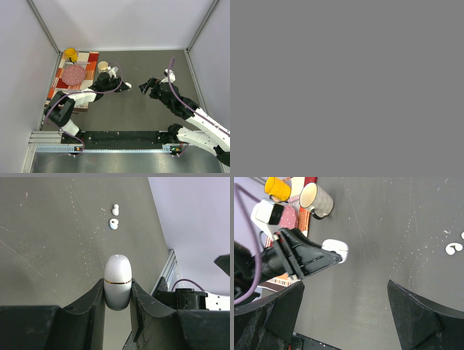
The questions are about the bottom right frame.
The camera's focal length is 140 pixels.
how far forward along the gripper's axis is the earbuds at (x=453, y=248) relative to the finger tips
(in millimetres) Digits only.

128

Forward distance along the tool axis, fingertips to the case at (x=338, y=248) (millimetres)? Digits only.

123

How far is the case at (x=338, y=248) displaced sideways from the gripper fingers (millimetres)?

left: 17

